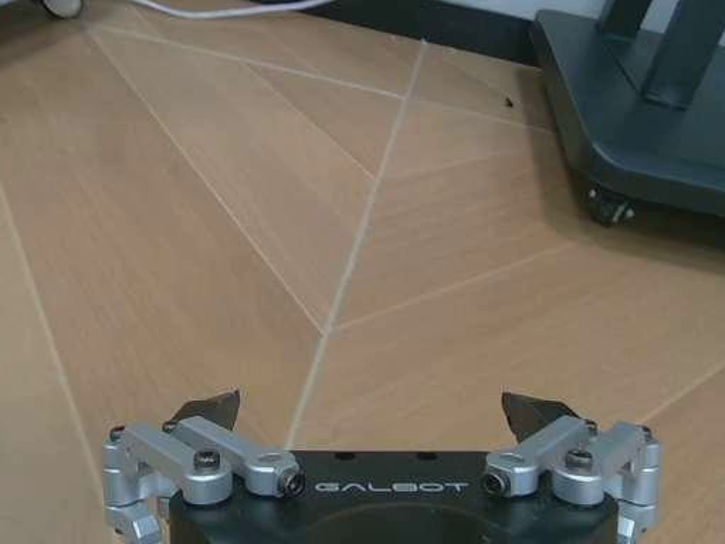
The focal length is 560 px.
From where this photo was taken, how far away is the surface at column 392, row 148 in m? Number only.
0.540

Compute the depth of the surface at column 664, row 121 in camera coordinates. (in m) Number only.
0.469

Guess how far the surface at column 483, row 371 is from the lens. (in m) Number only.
0.332

